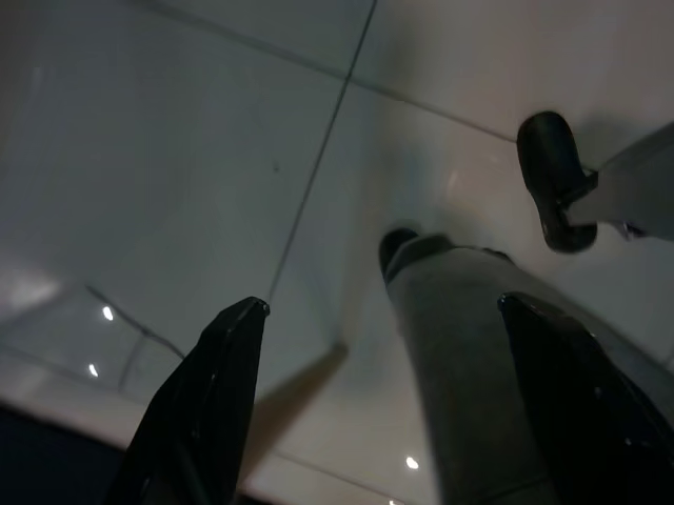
The range from the camera to the spot at pixel x=322, y=93 is 22.1in.
The range from the camera to the spot at pixel x=341, y=247 is 23.9in.
The range from the camera to the spot at pixel x=376, y=200 is 23.2in.
The range from the camera to the spot at pixel x=645, y=437 is 2.7in.
